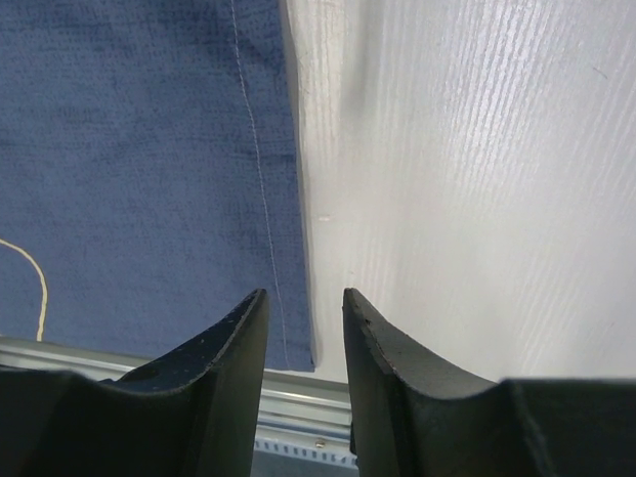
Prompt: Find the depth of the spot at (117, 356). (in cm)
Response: Roughly 38.9 centimetres

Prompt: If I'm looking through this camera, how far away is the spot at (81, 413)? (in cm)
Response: Roughly 3.4 centimetres

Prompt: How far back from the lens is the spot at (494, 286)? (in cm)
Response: Roughly 24.8 centimetres

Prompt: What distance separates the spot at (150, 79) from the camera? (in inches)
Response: Roughly 7.7 inches

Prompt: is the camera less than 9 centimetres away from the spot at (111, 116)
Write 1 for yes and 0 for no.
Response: 0

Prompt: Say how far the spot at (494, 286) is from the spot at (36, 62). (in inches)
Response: Roughly 11.2 inches

